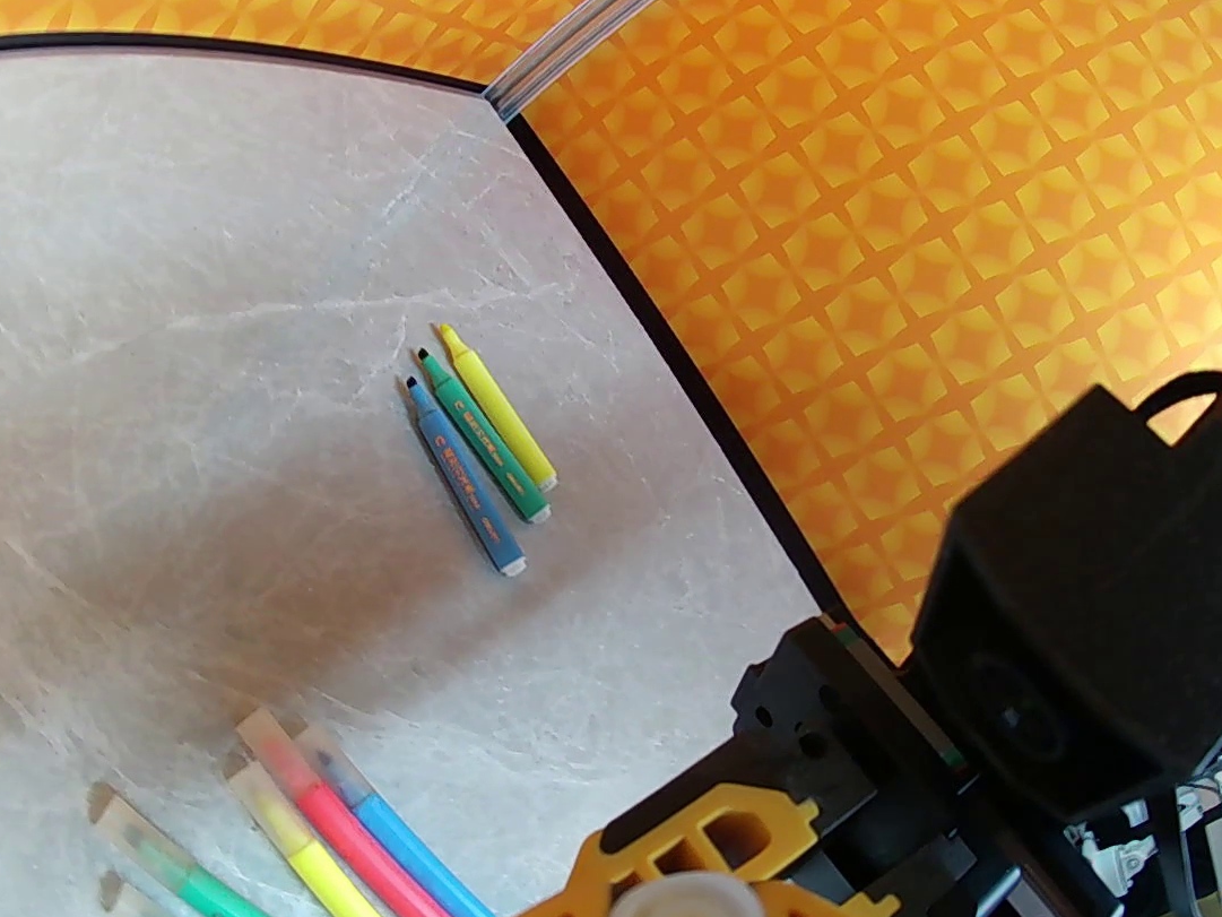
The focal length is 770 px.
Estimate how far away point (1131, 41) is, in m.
0.483
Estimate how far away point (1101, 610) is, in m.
0.073
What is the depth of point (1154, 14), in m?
0.457
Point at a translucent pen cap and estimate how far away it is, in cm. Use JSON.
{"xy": [317, 745], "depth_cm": 26.2}
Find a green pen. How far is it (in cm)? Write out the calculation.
Location: (452, 395)
Opposite edges: (419, 349), (542, 520)
Size in the image = sqrt((542 - 419)^2 + (520 - 349)^2) = 211 px
Actual size: about 12.3 cm
Depth = focal length * actual size / size in the image = 770 * 12.3 / 211 = 44.9 cm
